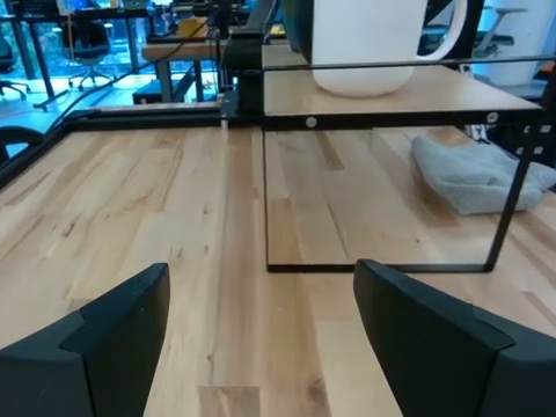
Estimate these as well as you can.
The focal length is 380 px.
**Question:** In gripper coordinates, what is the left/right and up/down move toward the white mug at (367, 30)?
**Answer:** 9.9 cm right; 8.9 cm up

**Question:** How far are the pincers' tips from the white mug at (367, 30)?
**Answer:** roughly 26.0 cm

